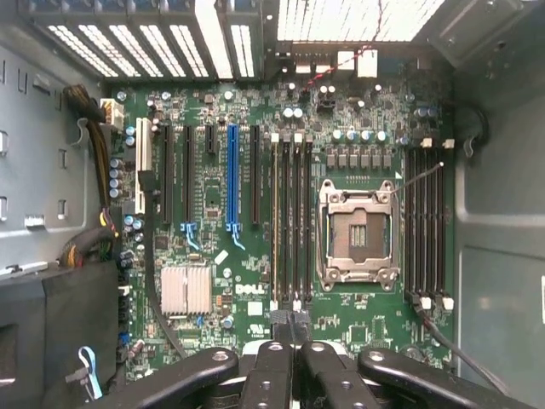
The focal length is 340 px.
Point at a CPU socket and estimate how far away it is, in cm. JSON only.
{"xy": [358, 221], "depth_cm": 31.2}
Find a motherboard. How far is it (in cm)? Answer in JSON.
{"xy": [305, 196], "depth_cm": 31.2}
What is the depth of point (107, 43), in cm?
24.3
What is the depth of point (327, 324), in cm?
31.3
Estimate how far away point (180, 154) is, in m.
0.315
